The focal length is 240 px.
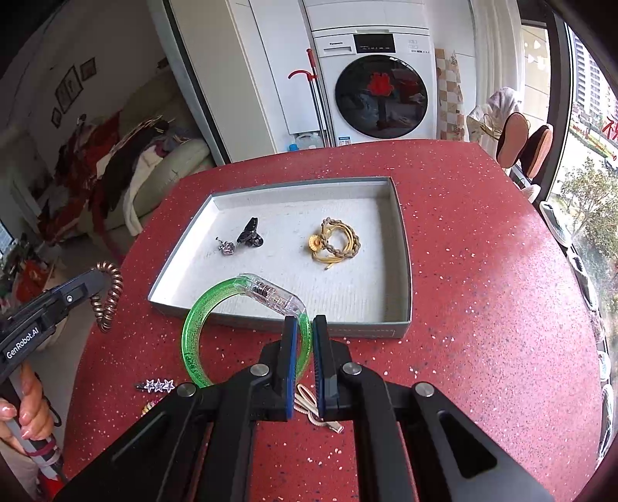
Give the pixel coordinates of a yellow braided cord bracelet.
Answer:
(335,241)

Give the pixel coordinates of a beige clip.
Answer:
(313, 409)

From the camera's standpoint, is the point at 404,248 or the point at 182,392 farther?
the point at 404,248

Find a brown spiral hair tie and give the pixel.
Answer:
[108,297]

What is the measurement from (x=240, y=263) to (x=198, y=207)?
218 mm

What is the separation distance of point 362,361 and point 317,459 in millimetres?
96

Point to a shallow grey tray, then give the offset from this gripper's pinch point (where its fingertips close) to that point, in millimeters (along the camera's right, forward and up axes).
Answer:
(402,247), offset (101, 98, 53)

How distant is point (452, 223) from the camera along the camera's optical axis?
0.265 metres

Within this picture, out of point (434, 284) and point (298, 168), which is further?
point (298, 168)

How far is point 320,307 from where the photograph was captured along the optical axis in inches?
9.20

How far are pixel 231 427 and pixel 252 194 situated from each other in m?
0.349

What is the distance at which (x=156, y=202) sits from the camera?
0.930m

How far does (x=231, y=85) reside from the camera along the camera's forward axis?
31.50 inches

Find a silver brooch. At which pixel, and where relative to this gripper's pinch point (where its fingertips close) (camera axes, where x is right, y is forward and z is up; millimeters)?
[226, 246], offset (-104, 183, 60)

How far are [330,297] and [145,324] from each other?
255mm

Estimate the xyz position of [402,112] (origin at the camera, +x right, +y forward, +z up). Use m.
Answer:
(0.532, 0.993, 0.802)

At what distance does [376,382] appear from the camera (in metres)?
0.066

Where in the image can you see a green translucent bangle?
[197,326]

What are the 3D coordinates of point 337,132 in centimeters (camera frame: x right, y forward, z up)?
(19.4, 118.6, 73.8)

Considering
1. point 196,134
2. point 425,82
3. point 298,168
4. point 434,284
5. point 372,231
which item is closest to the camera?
point 434,284

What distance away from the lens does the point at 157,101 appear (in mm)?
1064

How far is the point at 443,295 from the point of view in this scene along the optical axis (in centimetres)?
21.1

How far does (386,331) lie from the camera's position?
0.600ft
